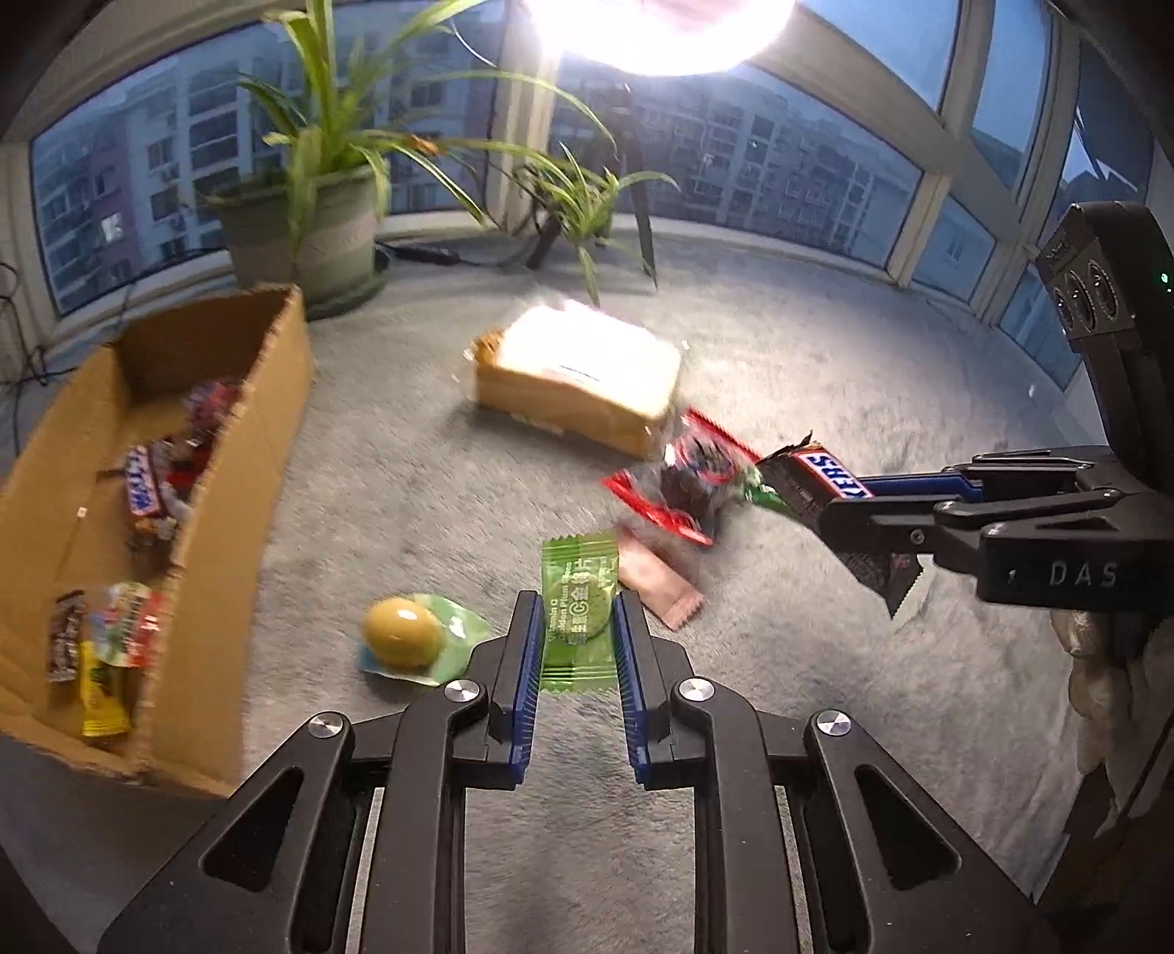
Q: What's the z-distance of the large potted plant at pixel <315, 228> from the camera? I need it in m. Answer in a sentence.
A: The distance between the lens and the large potted plant at pixel <315, 228> is 0.245 m.
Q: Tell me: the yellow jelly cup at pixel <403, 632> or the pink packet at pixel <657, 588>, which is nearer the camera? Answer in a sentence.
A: Between the yellow jelly cup at pixel <403, 632> and the pink packet at pixel <657, 588>, the one that comes first in depth is the yellow jelly cup.
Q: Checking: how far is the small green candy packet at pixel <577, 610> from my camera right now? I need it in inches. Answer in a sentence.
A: The distance between the lens and the small green candy packet at pixel <577, 610> is 4.9 in.
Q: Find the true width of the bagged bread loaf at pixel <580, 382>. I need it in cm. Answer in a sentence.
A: Edge to edge, the bagged bread loaf at pixel <580, 382> spans 11.5 cm.
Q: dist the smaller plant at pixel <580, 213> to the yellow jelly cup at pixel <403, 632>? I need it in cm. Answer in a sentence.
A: The estimated distance from the yellow jelly cup at pixel <403, 632> to the smaller plant at pixel <580, 213> is 33.9 cm.
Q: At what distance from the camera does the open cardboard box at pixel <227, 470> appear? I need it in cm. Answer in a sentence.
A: The z-distance from the camera to the open cardboard box at pixel <227, 470> is 12.9 cm.
